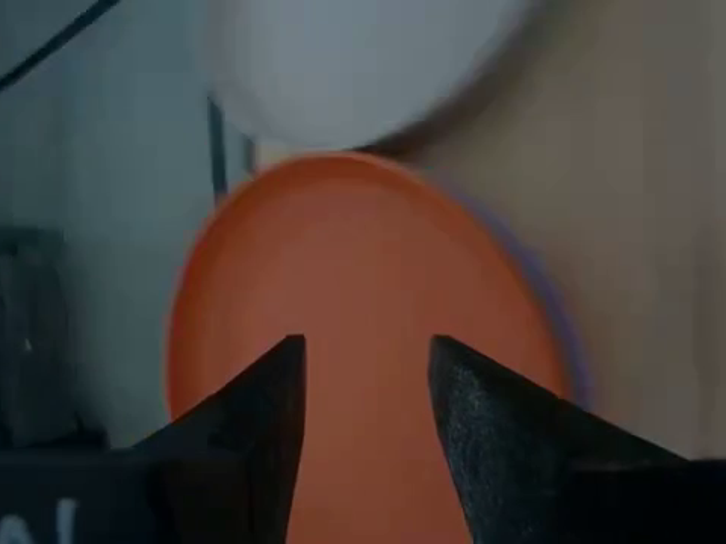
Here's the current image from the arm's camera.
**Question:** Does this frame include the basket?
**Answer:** no

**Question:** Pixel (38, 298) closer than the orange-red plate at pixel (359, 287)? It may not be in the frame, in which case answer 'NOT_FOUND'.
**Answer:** no

